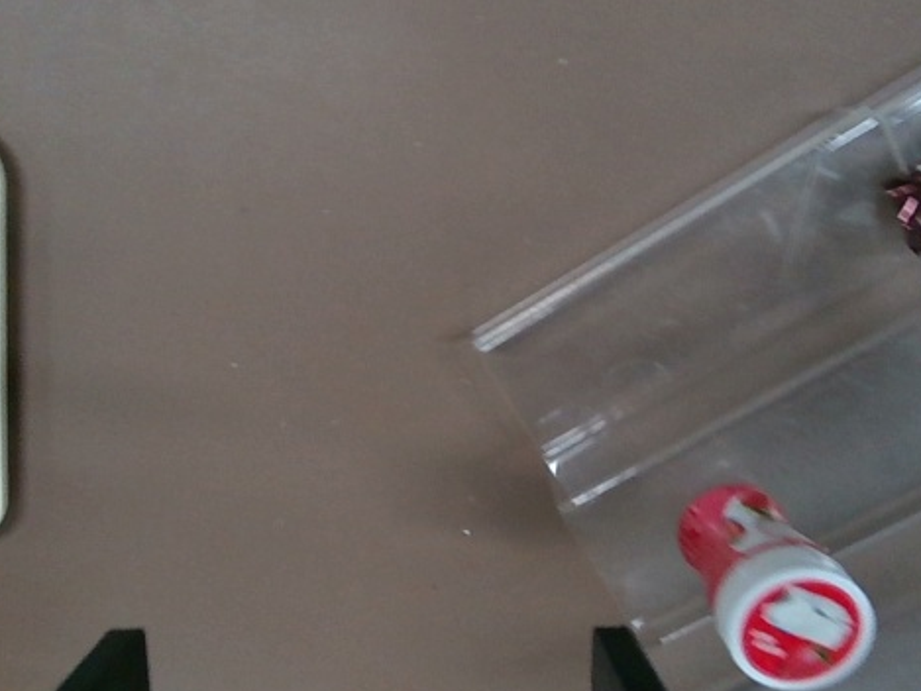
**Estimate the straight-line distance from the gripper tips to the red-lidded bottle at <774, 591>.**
About 0.193 m.

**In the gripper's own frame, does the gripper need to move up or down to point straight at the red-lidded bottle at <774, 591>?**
Down.

